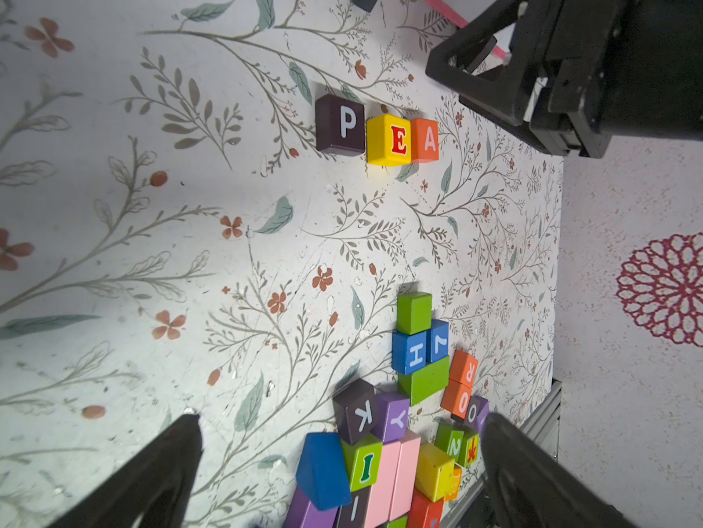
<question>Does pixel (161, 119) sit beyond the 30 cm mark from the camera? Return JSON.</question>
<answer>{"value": false}</answer>
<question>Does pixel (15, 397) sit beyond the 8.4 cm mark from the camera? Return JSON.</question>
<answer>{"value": true}</answer>
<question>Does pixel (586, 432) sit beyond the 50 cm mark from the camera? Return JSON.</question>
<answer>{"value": true}</answer>
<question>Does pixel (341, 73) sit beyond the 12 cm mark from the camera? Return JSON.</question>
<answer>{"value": true}</answer>
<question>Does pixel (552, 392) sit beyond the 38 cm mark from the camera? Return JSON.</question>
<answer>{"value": true}</answer>
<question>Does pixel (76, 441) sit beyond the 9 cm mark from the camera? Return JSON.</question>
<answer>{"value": true}</answer>
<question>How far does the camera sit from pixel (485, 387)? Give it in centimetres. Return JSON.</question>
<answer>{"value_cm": 38.2}</answer>
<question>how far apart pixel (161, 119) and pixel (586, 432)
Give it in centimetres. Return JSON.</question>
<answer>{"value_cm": 81.9}</answer>
